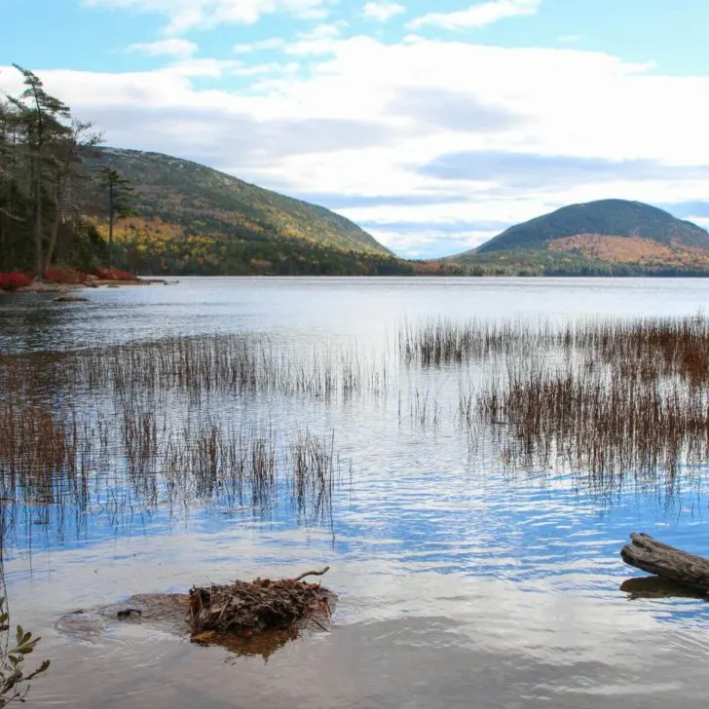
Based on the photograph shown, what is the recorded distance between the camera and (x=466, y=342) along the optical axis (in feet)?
88.1

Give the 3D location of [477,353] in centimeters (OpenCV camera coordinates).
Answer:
(404, -5, 2591)

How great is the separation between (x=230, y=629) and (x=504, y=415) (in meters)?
10.1

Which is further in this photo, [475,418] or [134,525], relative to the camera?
[475,418]

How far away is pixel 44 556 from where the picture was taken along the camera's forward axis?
7629mm

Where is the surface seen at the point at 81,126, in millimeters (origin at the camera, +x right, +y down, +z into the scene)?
(-23083, -19297, 66812)

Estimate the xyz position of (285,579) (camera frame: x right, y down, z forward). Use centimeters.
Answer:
(-57, 186, 652)

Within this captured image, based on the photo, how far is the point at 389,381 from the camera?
2069 cm

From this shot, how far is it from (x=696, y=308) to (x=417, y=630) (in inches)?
2068

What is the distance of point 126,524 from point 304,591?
309cm

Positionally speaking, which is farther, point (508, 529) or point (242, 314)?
point (242, 314)

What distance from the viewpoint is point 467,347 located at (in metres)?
26.2

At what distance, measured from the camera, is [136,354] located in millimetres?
24750

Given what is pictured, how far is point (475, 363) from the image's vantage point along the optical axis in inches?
926

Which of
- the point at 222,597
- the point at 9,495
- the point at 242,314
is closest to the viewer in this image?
the point at 222,597

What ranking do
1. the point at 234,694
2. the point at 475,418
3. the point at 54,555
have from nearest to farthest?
the point at 234,694 → the point at 54,555 → the point at 475,418

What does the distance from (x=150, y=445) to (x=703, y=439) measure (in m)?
8.67

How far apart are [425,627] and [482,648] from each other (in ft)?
1.66

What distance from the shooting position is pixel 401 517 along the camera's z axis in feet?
29.3

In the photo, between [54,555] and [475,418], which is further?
[475,418]

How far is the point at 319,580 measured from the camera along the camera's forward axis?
22.7ft

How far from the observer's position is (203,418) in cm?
1483

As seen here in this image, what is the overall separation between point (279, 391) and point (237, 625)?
12633 millimetres
